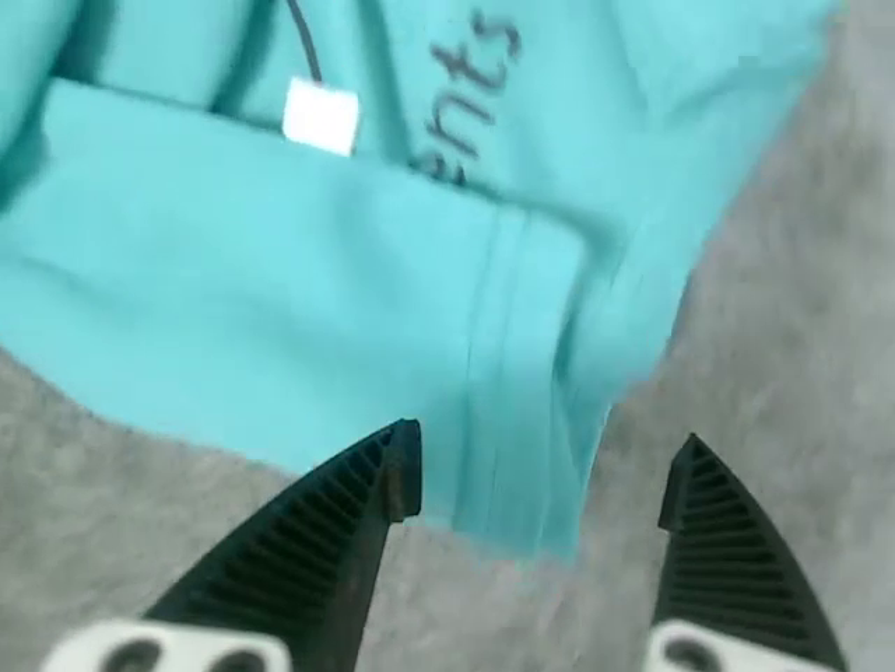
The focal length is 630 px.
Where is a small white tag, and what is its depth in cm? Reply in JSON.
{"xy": [322, 115], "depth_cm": 13.8}
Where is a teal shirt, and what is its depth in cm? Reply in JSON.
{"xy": [234, 287], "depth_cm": 14.3}
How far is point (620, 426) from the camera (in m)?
0.17
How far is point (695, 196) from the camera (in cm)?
15.1
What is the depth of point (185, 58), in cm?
13.3
